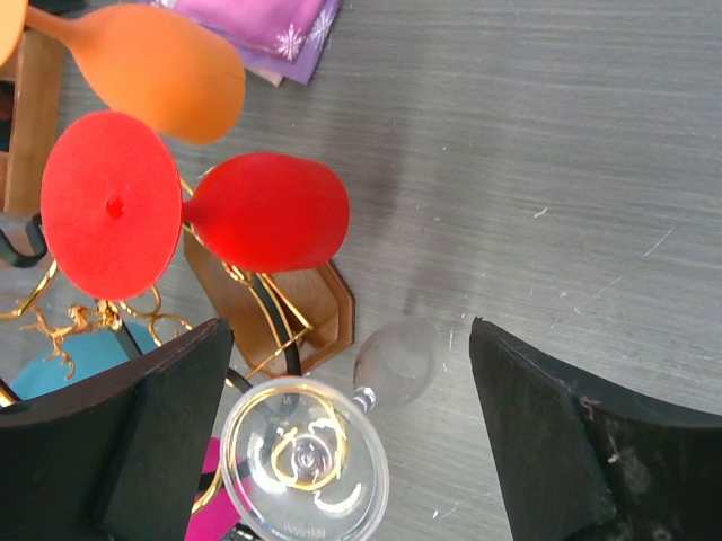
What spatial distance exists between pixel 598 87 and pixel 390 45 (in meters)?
0.184

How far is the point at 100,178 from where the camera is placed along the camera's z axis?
0.584 feet

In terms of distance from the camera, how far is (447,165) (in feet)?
1.318

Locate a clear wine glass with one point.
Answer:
(304, 475)

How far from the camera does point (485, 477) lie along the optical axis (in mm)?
405

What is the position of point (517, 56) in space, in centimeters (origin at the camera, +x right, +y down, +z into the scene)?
(14.0, -18.9, 37.8)

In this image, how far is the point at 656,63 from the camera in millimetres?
347

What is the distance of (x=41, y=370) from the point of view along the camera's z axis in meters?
0.307

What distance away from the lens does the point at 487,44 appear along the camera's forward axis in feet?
1.263

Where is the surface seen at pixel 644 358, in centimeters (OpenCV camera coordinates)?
(23.8, 6.8, 36.0)

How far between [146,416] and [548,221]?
0.363 m

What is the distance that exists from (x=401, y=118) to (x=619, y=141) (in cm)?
18.5

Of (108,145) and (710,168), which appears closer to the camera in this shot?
(108,145)

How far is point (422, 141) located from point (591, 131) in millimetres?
141

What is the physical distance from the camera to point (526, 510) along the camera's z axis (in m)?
0.102

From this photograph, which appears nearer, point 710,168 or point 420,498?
point 710,168

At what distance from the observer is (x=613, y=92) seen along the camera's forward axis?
35.7cm

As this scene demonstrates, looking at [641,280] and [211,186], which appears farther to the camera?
[641,280]
